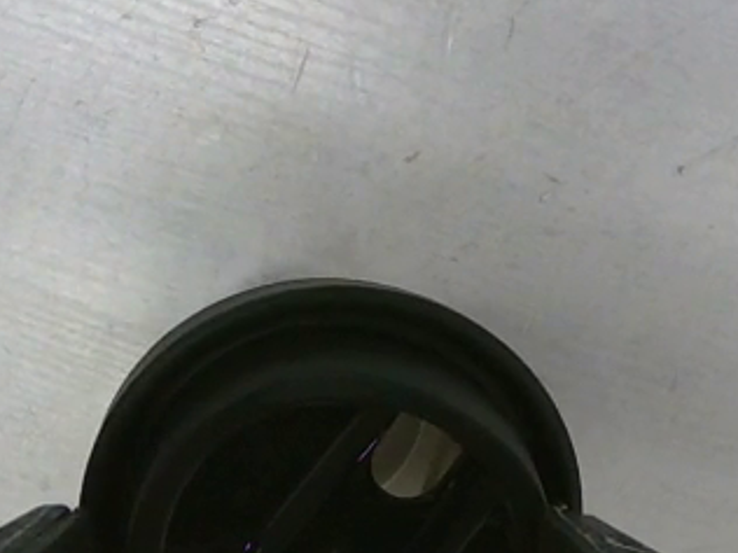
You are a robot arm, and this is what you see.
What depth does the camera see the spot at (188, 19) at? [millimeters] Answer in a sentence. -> Measured from the camera, the spot at (188, 19) is 233 millimeters away.
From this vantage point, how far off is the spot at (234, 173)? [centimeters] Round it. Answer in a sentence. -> The distance between the lens and the spot at (234, 173) is 24 centimeters.
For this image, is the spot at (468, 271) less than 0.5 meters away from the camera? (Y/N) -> Y.
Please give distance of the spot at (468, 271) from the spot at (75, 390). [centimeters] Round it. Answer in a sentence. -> Measured point to point, the spot at (468, 271) and the spot at (75, 390) are 11 centimeters apart.
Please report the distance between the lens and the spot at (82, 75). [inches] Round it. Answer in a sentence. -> Along the camera's viewing axis, the spot at (82, 75) is 9 inches out.
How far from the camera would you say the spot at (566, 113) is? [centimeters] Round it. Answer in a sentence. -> Looking through the camera, the spot at (566, 113) is about 24 centimeters away.
